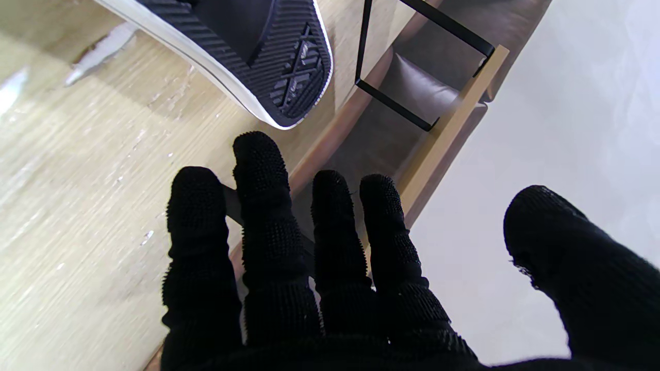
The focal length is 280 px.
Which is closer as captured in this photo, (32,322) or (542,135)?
(32,322)

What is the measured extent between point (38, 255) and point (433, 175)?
47.2 cm

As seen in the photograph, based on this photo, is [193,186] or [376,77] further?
[376,77]

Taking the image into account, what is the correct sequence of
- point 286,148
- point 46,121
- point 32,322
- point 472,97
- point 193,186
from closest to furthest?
point 193,186
point 46,121
point 32,322
point 472,97
point 286,148

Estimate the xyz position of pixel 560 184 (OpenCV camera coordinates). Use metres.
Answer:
(0.387, 0.002, 0.484)

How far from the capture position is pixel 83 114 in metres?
0.129

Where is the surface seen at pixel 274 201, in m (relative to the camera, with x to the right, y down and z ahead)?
(-0.019, 0.006, 0.084)

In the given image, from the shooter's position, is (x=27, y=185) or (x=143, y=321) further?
(x=143, y=321)

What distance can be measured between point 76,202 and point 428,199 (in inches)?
17.71

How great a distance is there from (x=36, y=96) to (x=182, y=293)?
0.103m

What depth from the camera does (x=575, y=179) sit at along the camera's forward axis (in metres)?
0.485

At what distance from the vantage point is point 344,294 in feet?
0.296

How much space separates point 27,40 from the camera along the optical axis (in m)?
0.097

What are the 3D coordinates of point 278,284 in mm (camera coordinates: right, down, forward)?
(-16, 27, 75)

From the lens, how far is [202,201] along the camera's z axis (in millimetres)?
86

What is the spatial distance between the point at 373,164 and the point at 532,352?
39.2 centimetres

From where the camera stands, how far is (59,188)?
0.460 feet

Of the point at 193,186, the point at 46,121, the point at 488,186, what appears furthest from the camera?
the point at 488,186

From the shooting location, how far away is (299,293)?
75 mm

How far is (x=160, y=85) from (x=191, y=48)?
81 mm

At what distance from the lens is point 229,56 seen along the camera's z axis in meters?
0.107

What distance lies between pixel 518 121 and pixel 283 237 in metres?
0.561

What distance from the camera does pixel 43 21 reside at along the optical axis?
9.7 cm
